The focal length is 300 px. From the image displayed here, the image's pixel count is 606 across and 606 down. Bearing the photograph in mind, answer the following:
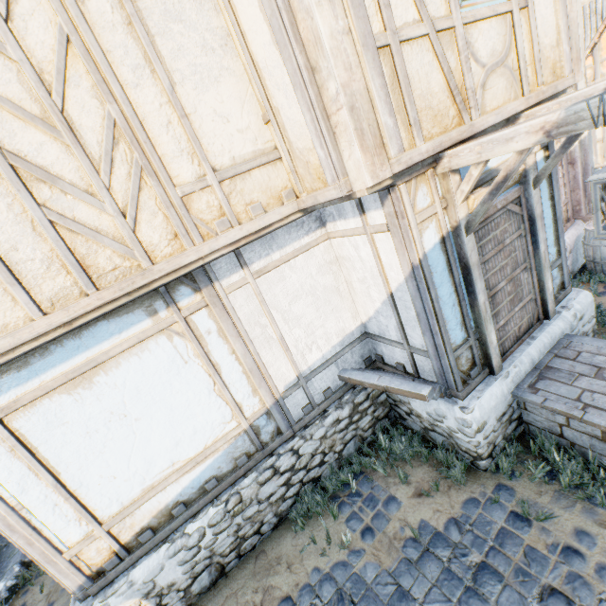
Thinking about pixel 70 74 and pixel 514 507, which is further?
pixel 514 507

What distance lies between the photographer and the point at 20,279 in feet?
8.35

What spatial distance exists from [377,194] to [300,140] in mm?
1004

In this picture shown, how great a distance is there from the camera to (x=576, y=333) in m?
4.80

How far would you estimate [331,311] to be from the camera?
15.7ft

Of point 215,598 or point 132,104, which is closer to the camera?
point 132,104

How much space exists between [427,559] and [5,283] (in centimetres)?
507

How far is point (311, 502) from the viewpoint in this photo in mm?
4512

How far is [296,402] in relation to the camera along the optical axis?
4.68 metres

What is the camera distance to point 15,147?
7.98 feet

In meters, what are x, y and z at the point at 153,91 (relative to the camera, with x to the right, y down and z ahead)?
(-1.39, -1.97, 2.82)

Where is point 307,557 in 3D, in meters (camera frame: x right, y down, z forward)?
(0.06, 3.36, 4.00)

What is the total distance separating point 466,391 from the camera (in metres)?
3.99

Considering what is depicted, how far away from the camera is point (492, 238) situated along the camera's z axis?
12.6 ft

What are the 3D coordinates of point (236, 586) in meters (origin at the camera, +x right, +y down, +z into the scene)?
(-0.89, 3.78, 4.04)

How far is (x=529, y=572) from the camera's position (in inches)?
120

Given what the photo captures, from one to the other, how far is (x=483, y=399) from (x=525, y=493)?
115 centimetres

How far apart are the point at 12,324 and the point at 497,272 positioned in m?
5.24

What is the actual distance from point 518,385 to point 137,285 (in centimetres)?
485

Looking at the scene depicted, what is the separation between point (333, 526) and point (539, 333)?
13.4 feet

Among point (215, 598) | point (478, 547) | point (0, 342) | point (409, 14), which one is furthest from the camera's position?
point (215, 598)

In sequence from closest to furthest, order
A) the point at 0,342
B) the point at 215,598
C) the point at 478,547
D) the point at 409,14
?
the point at 0,342, the point at 409,14, the point at 478,547, the point at 215,598

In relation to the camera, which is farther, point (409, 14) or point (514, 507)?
point (514, 507)
